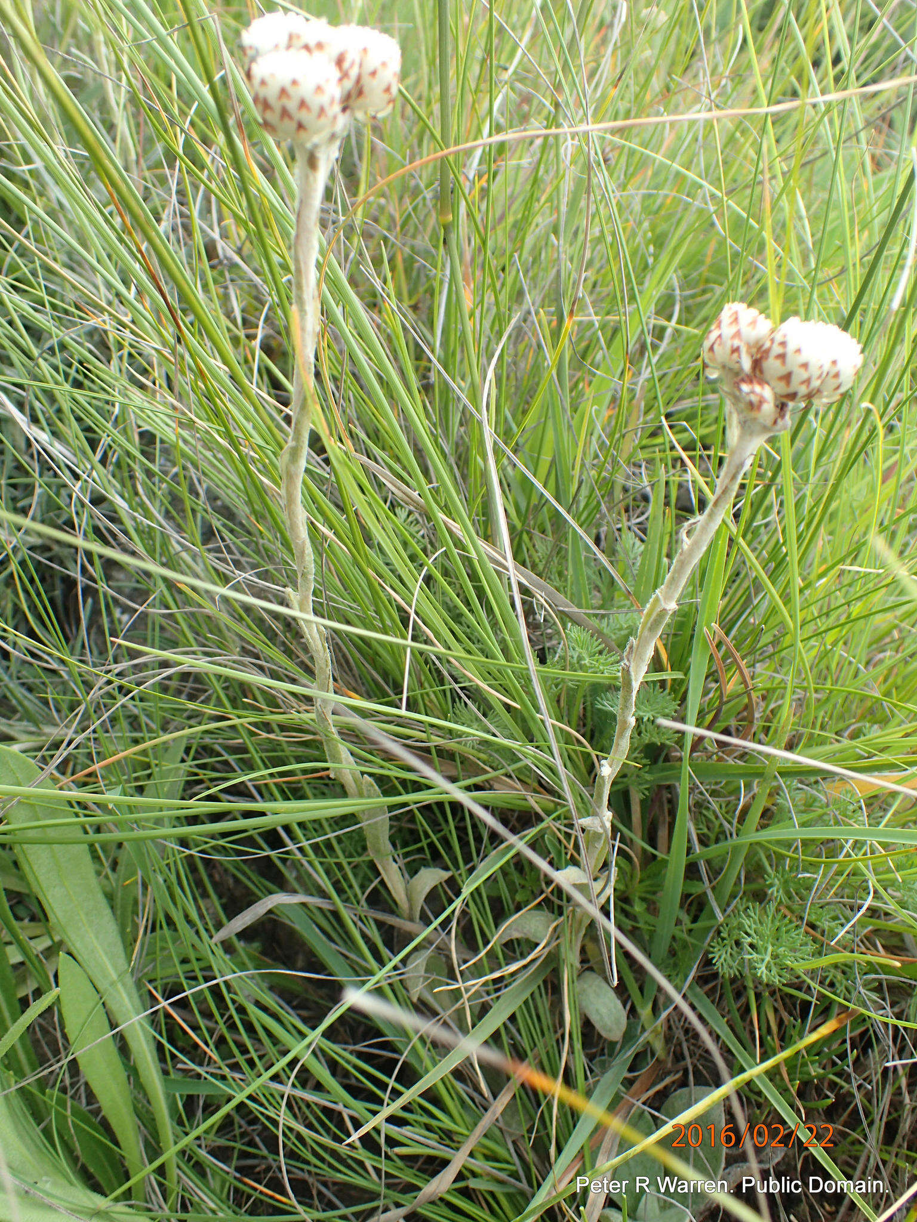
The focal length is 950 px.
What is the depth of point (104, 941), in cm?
23.0
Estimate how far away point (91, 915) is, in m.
0.231
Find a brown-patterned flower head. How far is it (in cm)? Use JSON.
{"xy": [297, 95], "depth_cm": 12.0}
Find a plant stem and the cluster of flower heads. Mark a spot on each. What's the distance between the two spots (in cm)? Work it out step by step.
Plant stem: at (298, 518), depth ≈ 15.5 cm
Cluster of flower heads: at (318, 76), depth ≈ 12.0 cm
Gap across the image ≈ 5.3 cm
Depth gap = 15.5 - 12.0 = 3.5 cm
Total distance = √(gap across the image² + depth gap²) = √(5.3² + 3.5²) = 6.4 cm
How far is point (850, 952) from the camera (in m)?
0.225
